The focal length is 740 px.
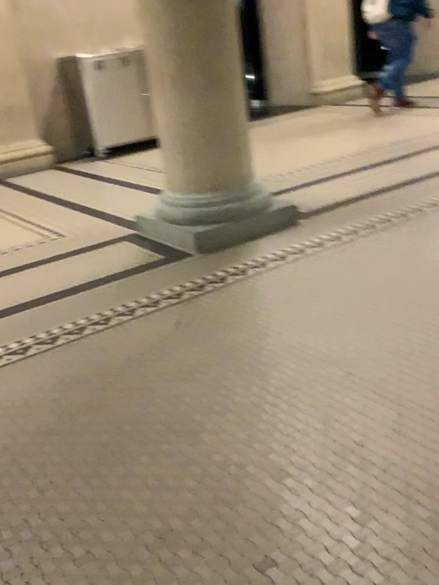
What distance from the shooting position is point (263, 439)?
7.26 ft

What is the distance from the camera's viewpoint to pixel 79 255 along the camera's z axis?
13.7 feet

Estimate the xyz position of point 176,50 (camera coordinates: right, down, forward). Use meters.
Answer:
(-0.23, -1.29, 3.87)

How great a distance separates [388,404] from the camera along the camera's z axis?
2.29 metres

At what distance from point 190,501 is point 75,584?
1.20 ft

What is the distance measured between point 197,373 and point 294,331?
0.44 meters

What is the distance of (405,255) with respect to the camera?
11.5 feet

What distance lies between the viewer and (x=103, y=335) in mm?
3114

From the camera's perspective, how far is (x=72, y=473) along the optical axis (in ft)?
7.15

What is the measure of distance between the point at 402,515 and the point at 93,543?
76 cm

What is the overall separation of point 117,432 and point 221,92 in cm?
232

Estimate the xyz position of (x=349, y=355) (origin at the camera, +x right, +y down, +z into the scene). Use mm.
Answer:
(458, 222, 2615)

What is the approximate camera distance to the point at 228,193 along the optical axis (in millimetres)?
4232

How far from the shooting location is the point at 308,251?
372 cm

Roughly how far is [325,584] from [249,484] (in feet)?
1.38

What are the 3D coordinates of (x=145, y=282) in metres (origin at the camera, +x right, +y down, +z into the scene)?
(-0.36, -0.05, 3.62)

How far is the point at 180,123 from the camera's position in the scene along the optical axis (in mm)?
4029
